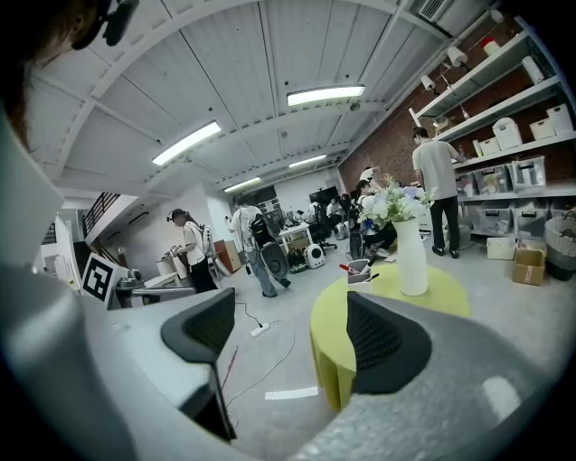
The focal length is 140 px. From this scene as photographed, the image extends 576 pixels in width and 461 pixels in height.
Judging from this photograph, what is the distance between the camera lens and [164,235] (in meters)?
3.412

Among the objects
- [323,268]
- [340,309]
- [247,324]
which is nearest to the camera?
[340,309]

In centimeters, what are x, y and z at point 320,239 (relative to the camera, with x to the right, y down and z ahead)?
(71.4, 19.0, 295.8)

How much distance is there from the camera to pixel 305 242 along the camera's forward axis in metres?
2.624

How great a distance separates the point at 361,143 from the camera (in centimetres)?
328.1

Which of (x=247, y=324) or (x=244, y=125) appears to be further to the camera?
(x=244, y=125)

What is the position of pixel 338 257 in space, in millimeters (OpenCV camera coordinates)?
(941, 501, 2447)

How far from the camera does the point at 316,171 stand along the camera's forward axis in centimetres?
453.6

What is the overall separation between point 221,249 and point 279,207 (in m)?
2.239

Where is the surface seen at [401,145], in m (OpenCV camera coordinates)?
(2.407, -1.786, 2.121)

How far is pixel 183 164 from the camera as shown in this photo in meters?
2.210

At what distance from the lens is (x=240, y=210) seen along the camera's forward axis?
160.2 cm

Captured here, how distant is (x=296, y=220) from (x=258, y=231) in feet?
6.819

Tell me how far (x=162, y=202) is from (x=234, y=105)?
3.780m

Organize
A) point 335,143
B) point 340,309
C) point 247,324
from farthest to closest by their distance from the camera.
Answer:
point 335,143
point 247,324
point 340,309

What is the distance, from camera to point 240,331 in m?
1.246

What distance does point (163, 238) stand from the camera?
134.44 inches

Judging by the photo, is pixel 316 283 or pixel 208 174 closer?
pixel 316 283

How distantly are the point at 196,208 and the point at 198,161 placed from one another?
141.0 cm

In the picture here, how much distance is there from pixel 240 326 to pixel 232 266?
2.449m

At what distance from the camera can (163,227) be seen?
11.160 ft

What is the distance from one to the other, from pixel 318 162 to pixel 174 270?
5859mm
